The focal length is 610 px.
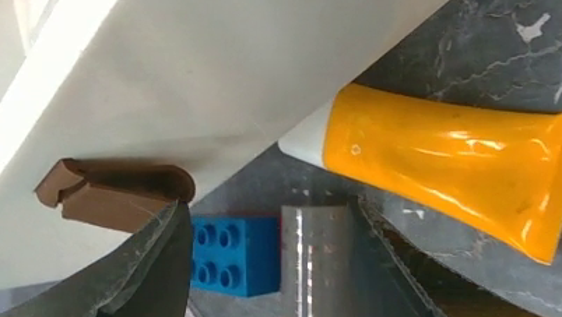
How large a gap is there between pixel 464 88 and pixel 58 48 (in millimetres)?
146

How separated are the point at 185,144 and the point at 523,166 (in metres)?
0.103

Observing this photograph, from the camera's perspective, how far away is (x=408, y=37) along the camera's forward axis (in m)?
0.229

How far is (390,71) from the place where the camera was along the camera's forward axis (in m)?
0.236

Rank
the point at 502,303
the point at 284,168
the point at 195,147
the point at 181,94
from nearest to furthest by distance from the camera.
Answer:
the point at 502,303 → the point at 181,94 → the point at 195,147 → the point at 284,168

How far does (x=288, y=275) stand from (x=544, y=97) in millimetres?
113

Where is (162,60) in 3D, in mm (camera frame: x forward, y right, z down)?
(118, -23, -19)

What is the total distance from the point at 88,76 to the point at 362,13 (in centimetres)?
5.8

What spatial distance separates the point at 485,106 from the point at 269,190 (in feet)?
0.384

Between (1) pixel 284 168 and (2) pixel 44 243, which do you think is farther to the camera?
(1) pixel 284 168

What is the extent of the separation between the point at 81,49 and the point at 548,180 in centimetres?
14.0

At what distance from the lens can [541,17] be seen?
0.631 ft

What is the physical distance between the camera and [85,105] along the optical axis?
12.4cm

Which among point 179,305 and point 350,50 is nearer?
point 179,305

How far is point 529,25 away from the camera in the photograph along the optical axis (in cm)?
19.5

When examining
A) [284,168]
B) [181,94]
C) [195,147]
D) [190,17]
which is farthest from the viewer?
[284,168]

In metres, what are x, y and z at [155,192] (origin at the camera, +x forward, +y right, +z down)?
(0.158, -0.033, 0.009)

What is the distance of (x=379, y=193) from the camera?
23.9 centimetres

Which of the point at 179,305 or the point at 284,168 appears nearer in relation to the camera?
the point at 179,305

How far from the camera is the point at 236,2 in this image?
109mm

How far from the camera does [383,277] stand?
0.317ft

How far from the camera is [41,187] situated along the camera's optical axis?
15.1cm

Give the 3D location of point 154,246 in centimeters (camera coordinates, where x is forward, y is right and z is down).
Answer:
(10.9, -2.3, 1.6)
